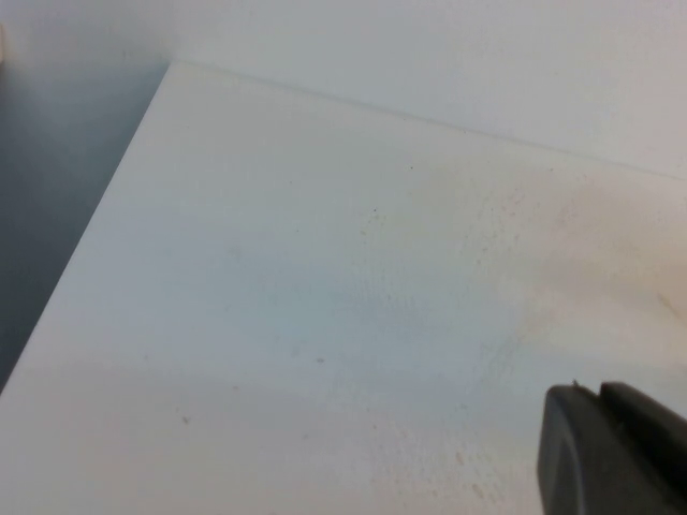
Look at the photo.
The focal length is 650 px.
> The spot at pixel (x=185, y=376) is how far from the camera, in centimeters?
It's about 30.3 centimeters away.
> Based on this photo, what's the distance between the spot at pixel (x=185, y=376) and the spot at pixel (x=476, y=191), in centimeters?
roughly 29.8 centimeters
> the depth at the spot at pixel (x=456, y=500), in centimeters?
28.6 centimeters from the camera.
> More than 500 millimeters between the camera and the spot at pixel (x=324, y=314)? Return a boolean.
false
